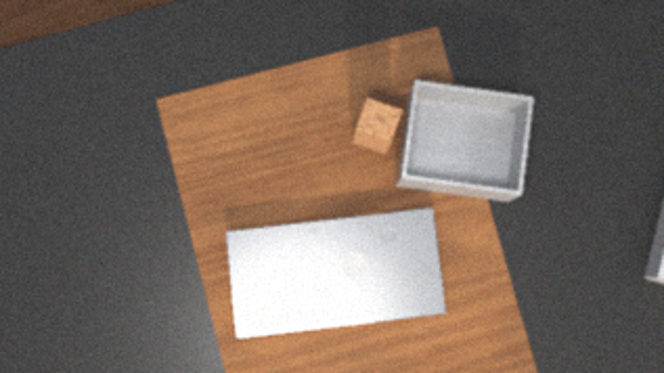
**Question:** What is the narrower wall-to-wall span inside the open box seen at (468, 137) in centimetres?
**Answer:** 8.5 centimeters

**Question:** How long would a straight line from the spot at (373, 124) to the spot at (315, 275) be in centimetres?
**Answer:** 15.4 centimeters

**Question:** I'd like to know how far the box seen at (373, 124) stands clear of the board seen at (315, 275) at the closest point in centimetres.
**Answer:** 5.9 centimeters

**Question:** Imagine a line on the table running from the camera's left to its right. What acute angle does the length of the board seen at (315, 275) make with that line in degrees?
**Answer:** 7°

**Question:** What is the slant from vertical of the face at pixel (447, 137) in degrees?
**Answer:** 90°

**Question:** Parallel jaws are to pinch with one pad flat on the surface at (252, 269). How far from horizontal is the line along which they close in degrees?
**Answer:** 90°

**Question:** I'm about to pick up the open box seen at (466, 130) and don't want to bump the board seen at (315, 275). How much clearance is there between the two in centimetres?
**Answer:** 1.9 centimeters

